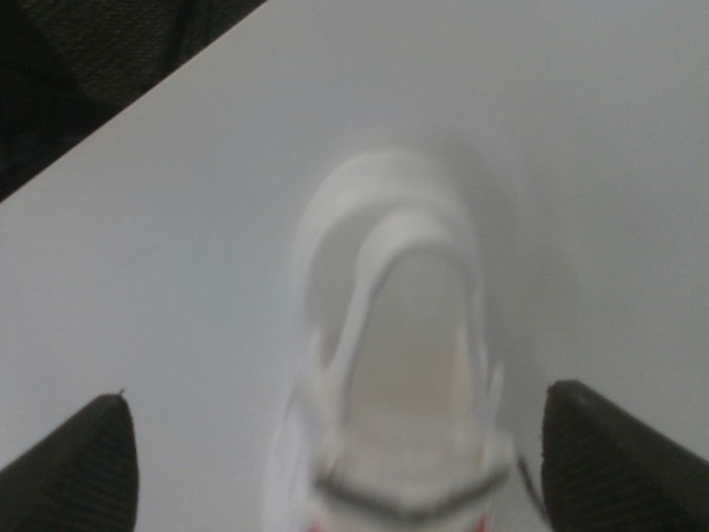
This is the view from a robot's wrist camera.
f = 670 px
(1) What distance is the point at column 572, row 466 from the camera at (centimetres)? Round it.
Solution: About 11 centimetres from the camera.
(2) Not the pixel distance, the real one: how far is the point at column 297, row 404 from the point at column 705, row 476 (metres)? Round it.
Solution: I'd say 0.11 metres.
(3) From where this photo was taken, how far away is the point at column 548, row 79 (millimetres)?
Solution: It's 177 millimetres away.
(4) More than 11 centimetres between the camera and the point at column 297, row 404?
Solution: yes
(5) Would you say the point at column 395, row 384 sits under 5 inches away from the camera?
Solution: no
